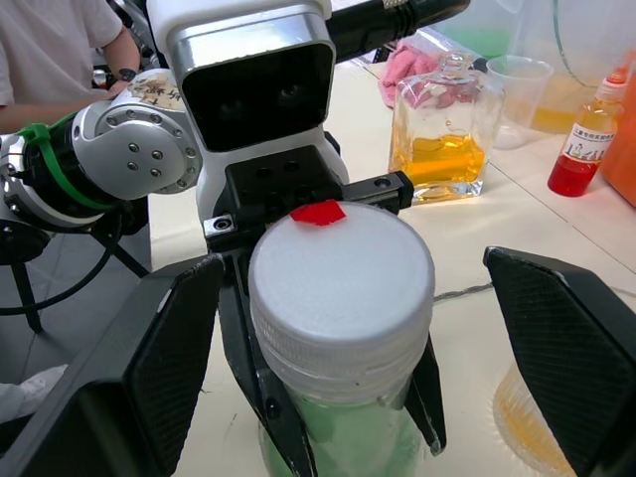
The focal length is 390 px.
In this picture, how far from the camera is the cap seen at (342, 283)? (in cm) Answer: 8.6 cm
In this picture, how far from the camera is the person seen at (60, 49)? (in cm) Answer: 85.3 cm
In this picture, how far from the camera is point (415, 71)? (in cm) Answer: 59.9 cm
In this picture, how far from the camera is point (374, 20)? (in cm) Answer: 13.1 cm
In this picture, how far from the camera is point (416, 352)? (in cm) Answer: 9.1 cm
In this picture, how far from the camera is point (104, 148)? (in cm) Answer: 20.9 cm
